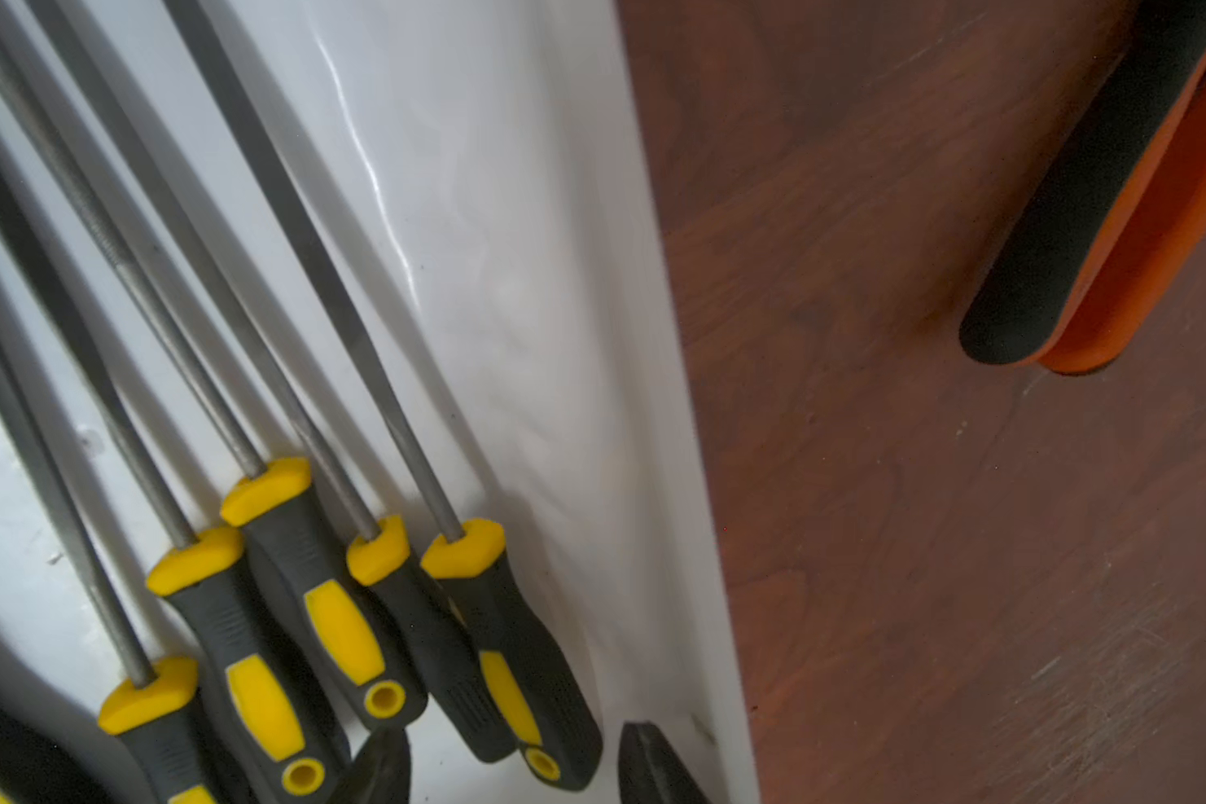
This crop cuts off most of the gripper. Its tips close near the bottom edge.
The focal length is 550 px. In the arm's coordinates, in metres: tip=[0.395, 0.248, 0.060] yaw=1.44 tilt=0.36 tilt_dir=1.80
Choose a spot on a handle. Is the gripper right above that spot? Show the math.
Handle: pixel (531, 683)
Going straight down, the gripper lands at: (491, 672)
Gap right in the image ≈ 0.007 m
Gap up in the image ≈ -0.003 m
Image right, in the arm's axes = (cos(yaw), sin(yaw)) = (cos(1.44), sin(1.44)) = (0.130, 0.991)
Image up, in the arm's axes = (-sin(yaw), cos(yaw)) = (-0.991, 0.130)
Move = gap right * image right + gap up * image up = 0.007 * (0.130, 0.991) + (-0.003) * (-0.991, 0.130) = (0.004, 0.007) m
Goal = tip + move = (0.395, 0.248) + (0.004, 0.007) = (0.399, 0.255) m
Length of the move = sqrt(0.004^2 + 0.007^2) = 0.008 m
Lined up (within 0.02 m)? 0.008 < 0.02, so yes
